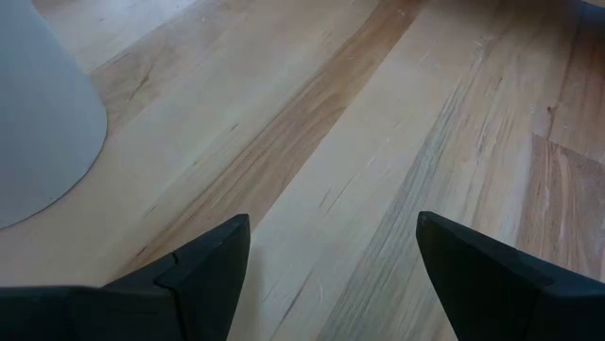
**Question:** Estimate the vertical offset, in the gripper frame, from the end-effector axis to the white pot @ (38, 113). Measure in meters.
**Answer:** up 0.039

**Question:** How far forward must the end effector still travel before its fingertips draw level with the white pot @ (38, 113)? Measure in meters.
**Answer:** 0.011

